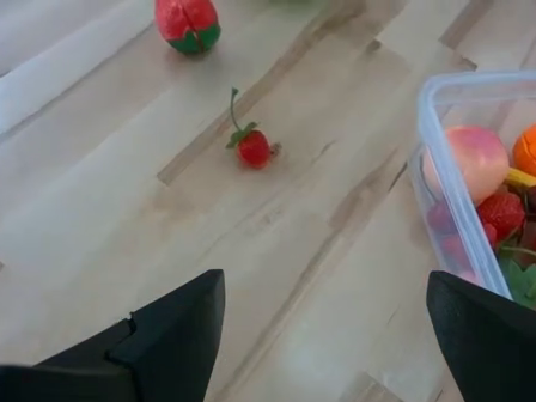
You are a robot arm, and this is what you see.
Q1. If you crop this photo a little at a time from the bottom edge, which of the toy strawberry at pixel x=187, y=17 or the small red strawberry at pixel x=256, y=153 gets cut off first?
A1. The small red strawberry.

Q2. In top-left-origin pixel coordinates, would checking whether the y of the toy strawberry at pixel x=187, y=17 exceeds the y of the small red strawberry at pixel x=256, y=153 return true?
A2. No.

